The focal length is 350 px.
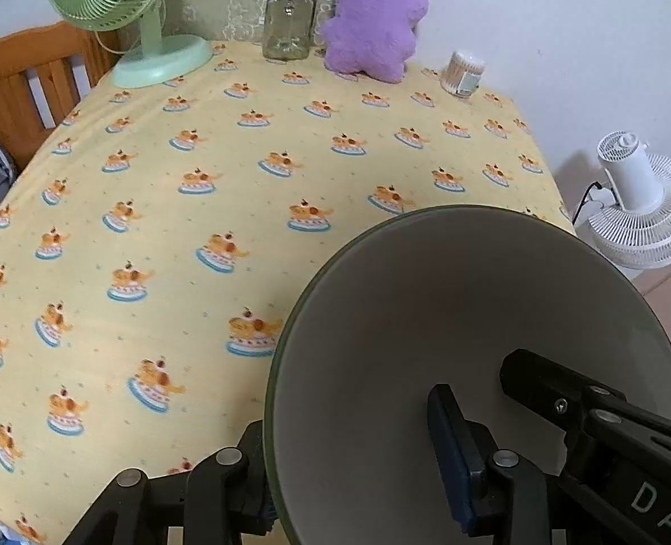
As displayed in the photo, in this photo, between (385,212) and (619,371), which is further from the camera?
(385,212)

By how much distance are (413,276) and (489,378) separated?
5.3 cm

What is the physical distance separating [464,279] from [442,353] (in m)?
0.027

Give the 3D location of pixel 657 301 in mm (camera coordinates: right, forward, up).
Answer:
(1086, 799, -74)

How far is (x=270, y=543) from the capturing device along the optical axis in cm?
16.4

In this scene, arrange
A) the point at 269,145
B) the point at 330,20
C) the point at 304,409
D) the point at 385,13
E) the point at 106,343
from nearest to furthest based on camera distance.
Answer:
the point at 304,409 → the point at 106,343 → the point at 269,145 → the point at 385,13 → the point at 330,20

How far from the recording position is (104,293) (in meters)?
0.238

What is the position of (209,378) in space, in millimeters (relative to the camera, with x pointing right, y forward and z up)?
(-87, 219, -70)

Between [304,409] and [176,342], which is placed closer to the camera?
[304,409]

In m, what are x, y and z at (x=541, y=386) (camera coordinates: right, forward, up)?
(0.066, 0.094, -0.037)

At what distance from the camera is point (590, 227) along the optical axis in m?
0.582

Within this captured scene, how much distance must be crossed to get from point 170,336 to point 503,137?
0.488 metres

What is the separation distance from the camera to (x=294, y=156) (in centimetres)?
34.4

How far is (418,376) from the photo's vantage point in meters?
0.110

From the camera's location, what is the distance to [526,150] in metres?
0.436

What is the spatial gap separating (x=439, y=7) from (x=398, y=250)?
22.65 inches

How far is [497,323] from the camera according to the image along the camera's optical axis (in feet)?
0.373

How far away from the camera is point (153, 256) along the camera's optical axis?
262 mm

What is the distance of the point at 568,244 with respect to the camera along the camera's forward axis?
97mm

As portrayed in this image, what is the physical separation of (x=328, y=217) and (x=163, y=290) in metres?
0.153

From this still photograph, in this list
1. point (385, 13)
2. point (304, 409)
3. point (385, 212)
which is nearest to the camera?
point (304, 409)

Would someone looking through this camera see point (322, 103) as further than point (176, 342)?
Yes

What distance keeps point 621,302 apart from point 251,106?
0.419 meters
